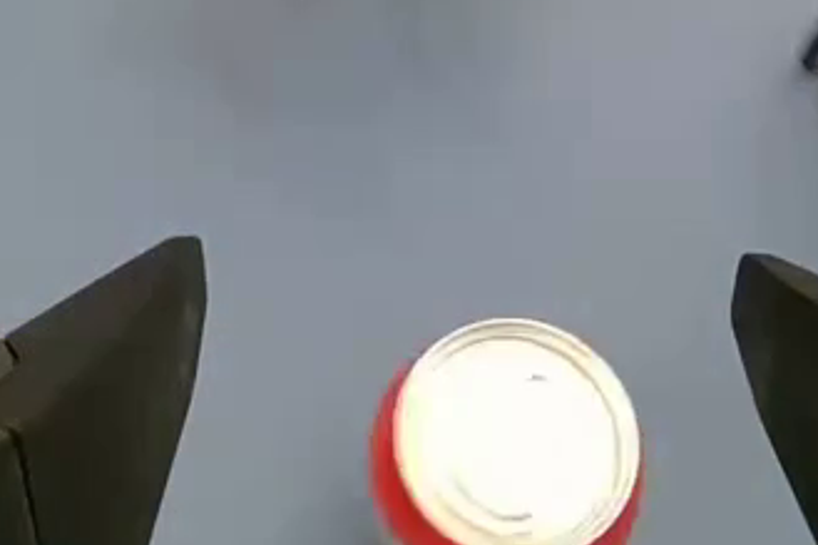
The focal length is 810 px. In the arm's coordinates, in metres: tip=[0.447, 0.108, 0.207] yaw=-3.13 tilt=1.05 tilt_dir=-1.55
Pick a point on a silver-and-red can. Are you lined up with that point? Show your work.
Silver-and-red can: pixel (505, 436)
Going straight down, the gripper lands at: (452, 496)
Error right in the image: about 0.013 m
Error up in the image: about 0.014 m
Image right, in the arm's axes = (cos(yaw), sin(yaw)) = (cos(-3.13), sin(-3.13)) = (-1.000, -0.012)
Image up, in the arm's axes = (-sin(yaw), cos(yaw)) = (0.012, -1.000)
Move = error right * image right + error up * image up = 0.013 * (-1.000, -0.012) + 0.014 * (0.012, -1.000) = (-0.013, -0.014) m
New position = tip + move = (0.447, 0.108) + (-0.013, -0.014) = (0.434, 0.094) m
Length of the move = sqrt((-0.013)^2 + (-0.014)^2) = 0.019 m
Lined up (within 0.02 m)? 0.019 < 0.02, so yes
